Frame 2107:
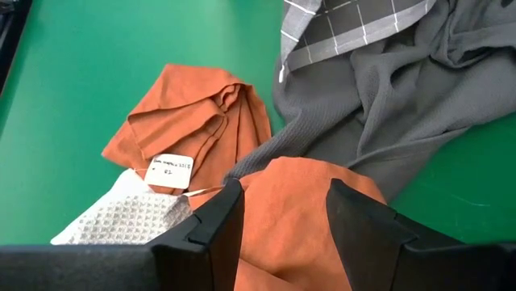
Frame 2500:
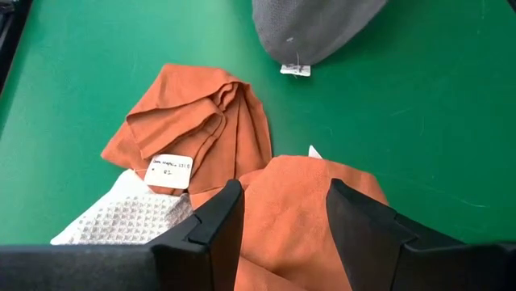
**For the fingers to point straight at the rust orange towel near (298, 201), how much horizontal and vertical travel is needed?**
Right 17 mm; down 45 mm

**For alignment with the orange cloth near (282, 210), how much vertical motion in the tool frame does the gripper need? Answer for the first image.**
Down 52 mm

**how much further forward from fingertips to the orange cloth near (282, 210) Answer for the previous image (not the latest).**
About 66 mm

